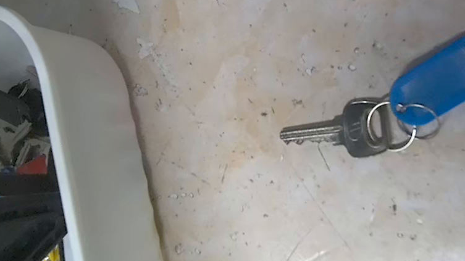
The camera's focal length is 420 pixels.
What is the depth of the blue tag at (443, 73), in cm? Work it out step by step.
Actual size ≈ 2.1 cm
Edges: (432, 55), (462, 102)
Apparent size = √((462 − 432)² + (102 − 55)²) = 56 px
Distance = focal length × actual size ÷ apparent size = 420 × 2.1 ÷ 56 = 15.8 cm
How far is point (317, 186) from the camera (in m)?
0.20
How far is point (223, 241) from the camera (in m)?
0.22
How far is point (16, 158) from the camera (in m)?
0.27
